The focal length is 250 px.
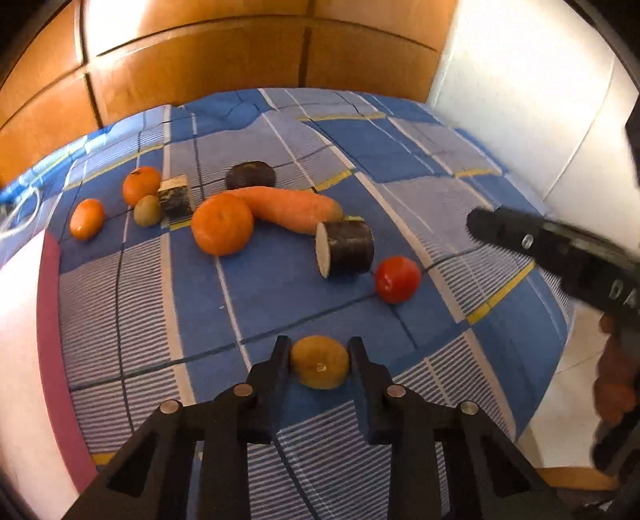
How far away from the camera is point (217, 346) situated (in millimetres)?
125

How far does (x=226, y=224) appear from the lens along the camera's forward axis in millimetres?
140

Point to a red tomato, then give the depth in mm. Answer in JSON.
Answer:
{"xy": [398, 279], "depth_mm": 137}

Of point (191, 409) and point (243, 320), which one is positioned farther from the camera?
point (243, 320)

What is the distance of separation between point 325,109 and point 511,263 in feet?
1.084

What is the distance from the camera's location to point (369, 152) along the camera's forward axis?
262 millimetres

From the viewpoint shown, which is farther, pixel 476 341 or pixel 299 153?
pixel 299 153

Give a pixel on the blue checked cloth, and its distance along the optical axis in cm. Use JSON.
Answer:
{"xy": [280, 288], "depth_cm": 15.0}

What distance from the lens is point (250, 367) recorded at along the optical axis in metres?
0.121

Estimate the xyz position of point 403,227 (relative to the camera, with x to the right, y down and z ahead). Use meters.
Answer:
(0.065, -0.039, 0.176)

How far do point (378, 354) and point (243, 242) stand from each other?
0.351ft

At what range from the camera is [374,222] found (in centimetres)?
18.4

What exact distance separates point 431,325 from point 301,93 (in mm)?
400

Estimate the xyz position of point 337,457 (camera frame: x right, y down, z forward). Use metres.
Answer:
(0.010, 0.089, 0.099)

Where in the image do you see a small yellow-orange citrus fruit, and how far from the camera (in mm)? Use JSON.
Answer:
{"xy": [319, 362], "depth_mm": 103}

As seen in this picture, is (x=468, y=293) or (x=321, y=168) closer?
(x=468, y=293)

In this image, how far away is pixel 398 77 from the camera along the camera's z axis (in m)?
0.425

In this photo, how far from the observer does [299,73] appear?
35.3 centimetres

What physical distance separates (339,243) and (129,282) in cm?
14.7

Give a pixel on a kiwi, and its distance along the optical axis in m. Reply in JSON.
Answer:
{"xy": [147, 210], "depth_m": 0.154}

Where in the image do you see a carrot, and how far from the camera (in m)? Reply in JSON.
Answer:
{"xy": [288, 208], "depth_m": 0.161}

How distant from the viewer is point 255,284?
15.0 cm
